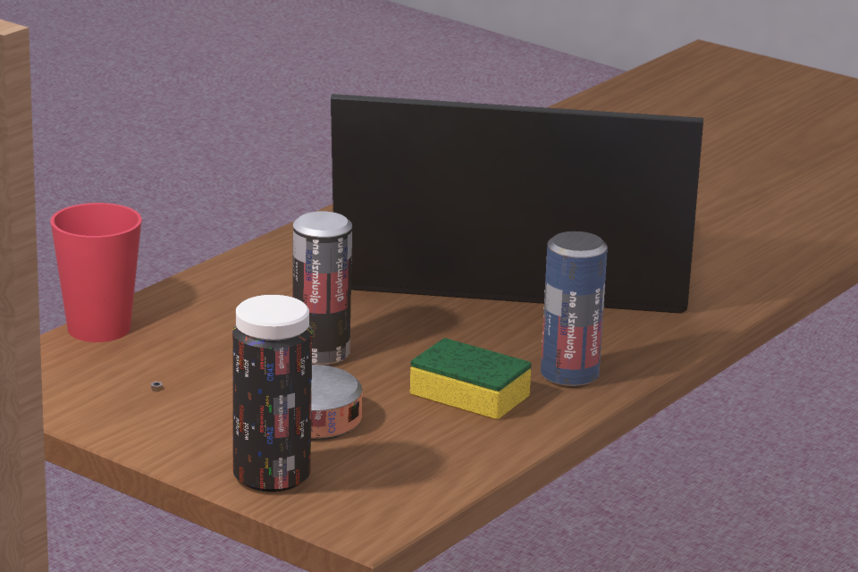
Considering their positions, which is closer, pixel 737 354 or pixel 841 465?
pixel 737 354

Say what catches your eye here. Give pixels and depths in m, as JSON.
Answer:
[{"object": "jar", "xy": [272, 392], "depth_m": 1.997}, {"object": "can", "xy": [573, 308], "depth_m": 2.199}]

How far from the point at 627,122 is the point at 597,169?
59 mm

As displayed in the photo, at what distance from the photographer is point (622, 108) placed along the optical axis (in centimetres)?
292.2

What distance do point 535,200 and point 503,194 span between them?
0.031 meters

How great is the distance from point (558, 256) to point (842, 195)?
0.608 metres

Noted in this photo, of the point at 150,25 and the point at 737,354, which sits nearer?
the point at 737,354

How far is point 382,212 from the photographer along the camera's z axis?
235.9cm

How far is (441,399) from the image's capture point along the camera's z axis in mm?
2194

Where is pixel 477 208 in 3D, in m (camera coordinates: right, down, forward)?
(0.046, -0.073, 2.344)

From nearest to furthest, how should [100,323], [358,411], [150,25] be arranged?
[358,411] < [100,323] < [150,25]

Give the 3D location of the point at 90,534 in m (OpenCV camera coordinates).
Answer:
(-0.447, 0.329, 3.280)

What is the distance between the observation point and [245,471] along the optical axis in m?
2.034

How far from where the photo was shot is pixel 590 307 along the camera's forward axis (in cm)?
220.2

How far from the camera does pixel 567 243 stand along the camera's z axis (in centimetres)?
219.5

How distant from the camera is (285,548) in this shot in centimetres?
198.9

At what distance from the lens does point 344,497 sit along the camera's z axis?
6.680 feet

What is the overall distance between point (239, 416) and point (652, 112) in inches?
40.73
